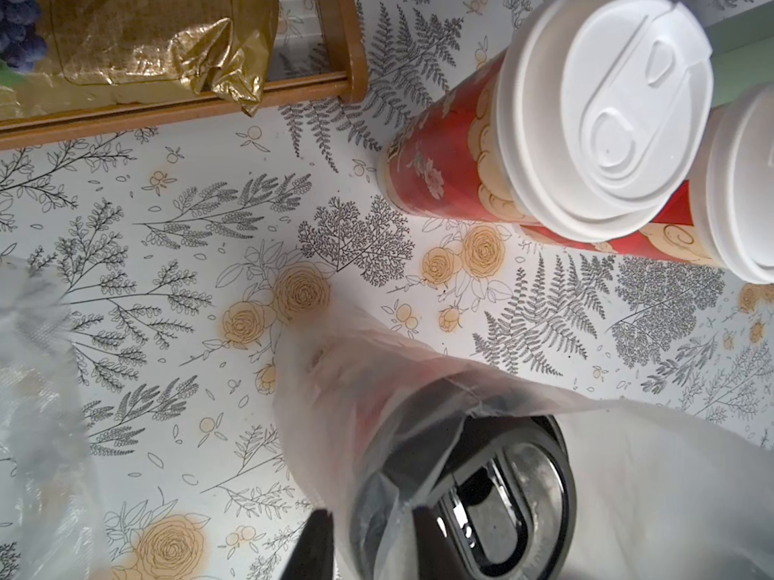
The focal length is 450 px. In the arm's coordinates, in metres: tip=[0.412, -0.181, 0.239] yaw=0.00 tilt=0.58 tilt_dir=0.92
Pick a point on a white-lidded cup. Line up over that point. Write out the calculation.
White-lidded cup: at (562, 137)
Going straight down, the gripper lands at: (243, 347)
Gap right in the picture ≈ 0.083 m
Gap up in the picture ≈ 0.091 m
Picture right, in the arm's axes = (cos(yaw), sin(yaw)) = (cos(0.00), sin(0.00)) = (1.000, 0.000)
Picture up, in the arm's axes = (-sin(yaw), cos(yaw)) = (0.000, 1.000)
Move = gap right × picture right + gap up × picture up = 0.083 × (1.000, 0.000) + 0.091 × (0.000, 1.000) = (0.083, 0.091) m
Target = tip + move = (0.412, -0.181) + (0.083, 0.091) = (0.495, -0.090) m
Distance to move = √(0.083² + 0.091²) = 0.123 m
Lined up to begin with (within 0.02 m)? 0.123 ≥ 0.02, so no
